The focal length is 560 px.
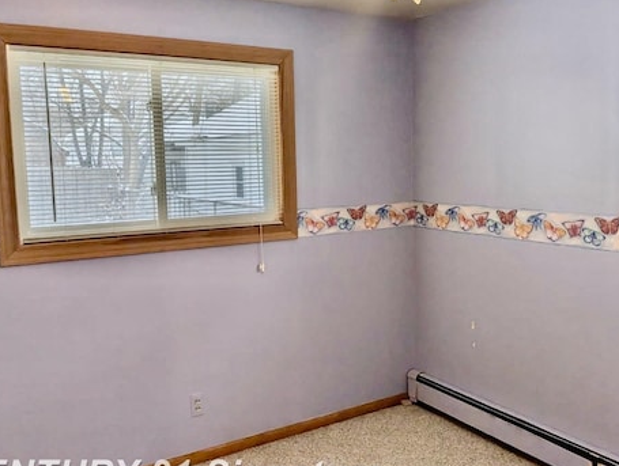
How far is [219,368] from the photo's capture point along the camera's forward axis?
292 centimetres

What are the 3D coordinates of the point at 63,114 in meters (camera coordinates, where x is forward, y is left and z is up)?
(2.49, 1.06, 0.52)

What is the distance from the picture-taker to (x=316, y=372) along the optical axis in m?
3.21

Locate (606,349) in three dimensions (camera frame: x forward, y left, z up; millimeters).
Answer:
(2435, -1303, -514)

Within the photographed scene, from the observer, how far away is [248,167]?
2.95m

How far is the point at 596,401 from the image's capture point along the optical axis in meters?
2.50

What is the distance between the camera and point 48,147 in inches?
97.5

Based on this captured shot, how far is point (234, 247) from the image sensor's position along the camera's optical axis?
2913 millimetres

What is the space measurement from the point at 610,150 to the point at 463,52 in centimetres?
101

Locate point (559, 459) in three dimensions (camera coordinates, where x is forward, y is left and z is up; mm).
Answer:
(2617, -1169, -1058)

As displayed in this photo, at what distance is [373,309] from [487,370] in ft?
2.39

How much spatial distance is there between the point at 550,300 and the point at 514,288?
0.68ft

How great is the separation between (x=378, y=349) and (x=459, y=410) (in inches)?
22.5

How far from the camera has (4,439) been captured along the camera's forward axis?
248 centimetres

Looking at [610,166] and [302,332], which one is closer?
[610,166]

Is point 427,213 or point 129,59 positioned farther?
point 427,213

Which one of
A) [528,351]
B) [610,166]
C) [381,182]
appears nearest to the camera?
[610,166]

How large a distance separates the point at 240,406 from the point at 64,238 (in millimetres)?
1224

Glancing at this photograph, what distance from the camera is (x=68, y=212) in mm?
2559

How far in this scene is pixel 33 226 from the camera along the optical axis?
8.18 feet

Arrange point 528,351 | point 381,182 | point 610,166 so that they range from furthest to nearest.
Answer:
1. point 381,182
2. point 528,351
3. point 610,166

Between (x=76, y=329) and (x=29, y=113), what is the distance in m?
0.95

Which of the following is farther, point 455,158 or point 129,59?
point 455,158
